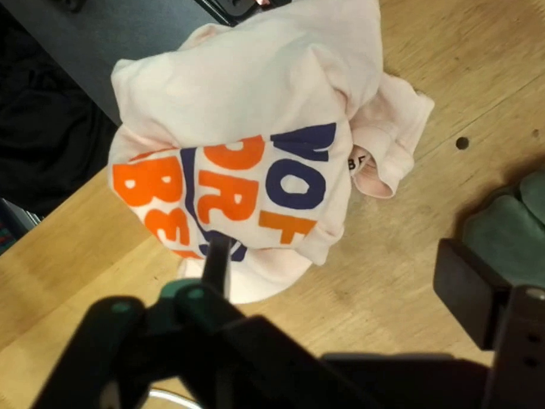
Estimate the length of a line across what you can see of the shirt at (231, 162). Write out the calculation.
Real span ≈ 20.7 cm
Edges: (128, 206), (412, 87)
Span in the image = √((412 − 128)² + (206 − 87)²) = 308 px
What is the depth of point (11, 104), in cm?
126.8
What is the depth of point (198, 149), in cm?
24.3
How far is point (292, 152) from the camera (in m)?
0.240
